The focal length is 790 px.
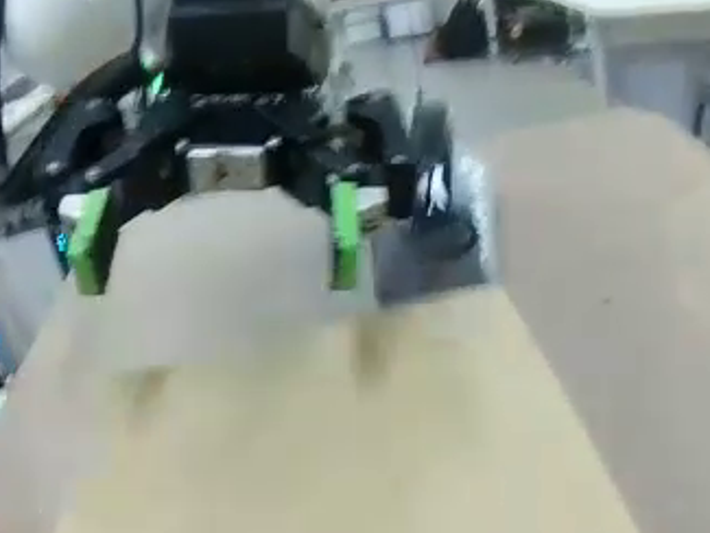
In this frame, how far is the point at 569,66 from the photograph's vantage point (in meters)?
3.967

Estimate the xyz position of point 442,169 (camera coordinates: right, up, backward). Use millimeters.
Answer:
(54, 61, -491)

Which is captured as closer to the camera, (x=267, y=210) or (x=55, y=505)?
(x=55, y=505)

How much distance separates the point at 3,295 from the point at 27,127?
18.28 inches

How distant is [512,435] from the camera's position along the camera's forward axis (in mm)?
256

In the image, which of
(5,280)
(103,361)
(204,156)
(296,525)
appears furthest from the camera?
(5,280)

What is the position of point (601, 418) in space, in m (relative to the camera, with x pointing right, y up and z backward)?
(0.125, -0.075, -0.380)

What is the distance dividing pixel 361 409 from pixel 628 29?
128.6cm

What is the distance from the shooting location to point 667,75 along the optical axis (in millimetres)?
3141

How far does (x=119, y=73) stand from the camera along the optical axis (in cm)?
35.1

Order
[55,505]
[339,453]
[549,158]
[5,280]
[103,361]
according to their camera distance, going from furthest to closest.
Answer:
[5,280] > [549,158] > [103,361] > [55,505] > [339,453]

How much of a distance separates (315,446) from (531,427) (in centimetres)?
7.5

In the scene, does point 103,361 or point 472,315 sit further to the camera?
point 103,361

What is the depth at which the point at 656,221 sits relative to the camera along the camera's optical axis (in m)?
0.560

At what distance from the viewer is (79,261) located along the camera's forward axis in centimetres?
26.9

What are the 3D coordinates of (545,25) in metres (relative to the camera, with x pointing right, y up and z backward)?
(1.109, 1.440, -4.433)

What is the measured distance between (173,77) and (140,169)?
0.169 ft

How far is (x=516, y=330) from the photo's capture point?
0.316 meters

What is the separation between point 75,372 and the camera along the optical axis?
1.730ft

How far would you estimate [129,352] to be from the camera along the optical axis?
0.539 metres

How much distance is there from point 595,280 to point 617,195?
139 mm

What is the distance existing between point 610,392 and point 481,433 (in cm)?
16.5

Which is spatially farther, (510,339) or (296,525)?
(510,339)
